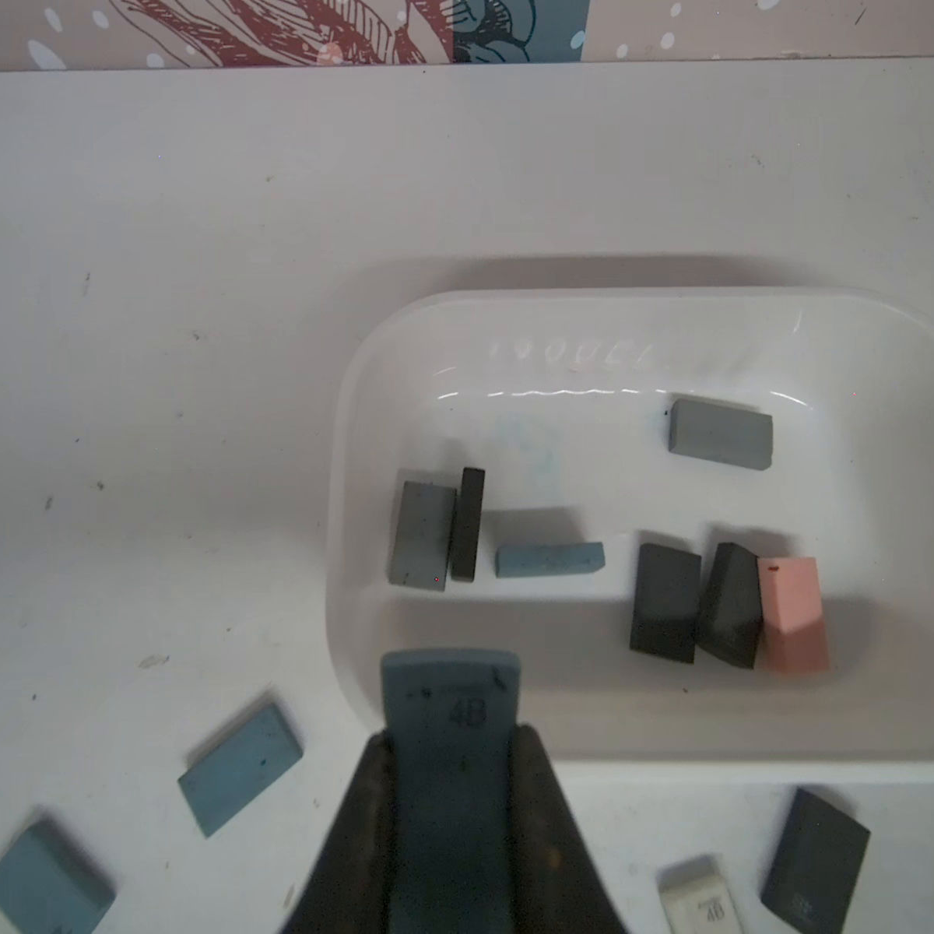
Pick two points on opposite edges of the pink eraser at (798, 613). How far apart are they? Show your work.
Actual span ≈ 2.6 cm
Endpoints: (763, 618), (822, 611)
Apparent span = sqrt((822 - 763)^2 + (618 - 611)^2) = 59 px
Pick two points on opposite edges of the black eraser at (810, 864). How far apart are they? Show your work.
Actual span ≈ 3.1 cm
Endpoints: (776, 852), (855, 880)
Apparent span = sqrt((855 - 776)^2 + (880 - 852)^2) = 84 px
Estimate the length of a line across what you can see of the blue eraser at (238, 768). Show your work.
Actual span ≈ 2.5 cm
Endpoints: (218, 744), (259, 792)
Apparent span = sqrt((259 - 218)^2 + (792 - 744)^2) = 63 px
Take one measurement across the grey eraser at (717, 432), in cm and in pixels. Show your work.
Actual span ≈ 4.9 cm
Endpoints: (669, 423), (772, 443)
Apparent span = sqrt((772 - 669)^2 + (443 - 423)^2) = 105 px
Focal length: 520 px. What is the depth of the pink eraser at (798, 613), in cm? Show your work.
Distance = focal length * actual span / apparent span = 520 * 2.6 / 59 = 22.9 cm
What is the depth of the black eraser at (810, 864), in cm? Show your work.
Distance = focal length * actual span / apparent span = 520 * 3.1 / 84 = 19.2 cm
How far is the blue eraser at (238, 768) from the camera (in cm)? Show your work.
Distance = focal length * actual span / apparent span = 520 * 2.5 / 63 = 20.6 cm
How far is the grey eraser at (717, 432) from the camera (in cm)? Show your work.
Distance = focal length * actual span / apparent span = 520 * 4.9 / 105 = 24.3 cm
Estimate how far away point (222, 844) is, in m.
0.21
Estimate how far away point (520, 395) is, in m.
0.26
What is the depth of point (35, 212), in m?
0.31
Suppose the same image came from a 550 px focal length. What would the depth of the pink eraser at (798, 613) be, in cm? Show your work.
Distance = focal length * actual span / apparent span = 550 * 2.6 / 59 = 24.2 cm
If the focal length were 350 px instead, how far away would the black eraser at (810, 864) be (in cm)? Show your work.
Distance = focal length * actual span / apparent span = 350 * 3.1 / 84 = 12.9 cm
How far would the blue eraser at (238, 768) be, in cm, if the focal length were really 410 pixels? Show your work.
Distance = focal length * actual span / apparent span = 410 * 2.5 / 63 = 16.3 cm
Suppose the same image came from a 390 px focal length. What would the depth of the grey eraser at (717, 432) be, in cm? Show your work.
Distance = focal length * actual span / apparent span = 390 * 4.9 / 105 = 18.2 cm
